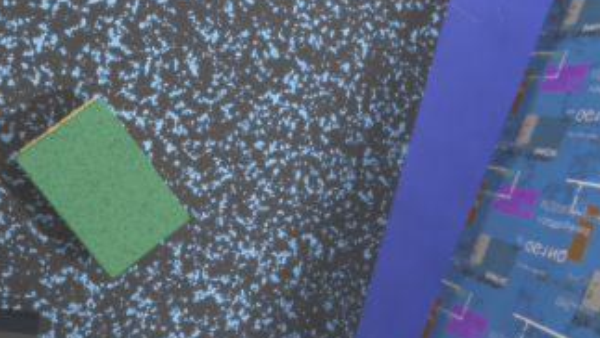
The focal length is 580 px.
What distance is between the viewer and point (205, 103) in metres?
0.43

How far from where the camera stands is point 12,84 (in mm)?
372

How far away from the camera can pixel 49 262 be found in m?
0.40

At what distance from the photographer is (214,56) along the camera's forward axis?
43.0 cm

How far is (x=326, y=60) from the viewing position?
468mm

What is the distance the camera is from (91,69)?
0.39 metres

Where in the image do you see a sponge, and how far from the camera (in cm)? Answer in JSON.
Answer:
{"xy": [103, 186], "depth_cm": 37.0}
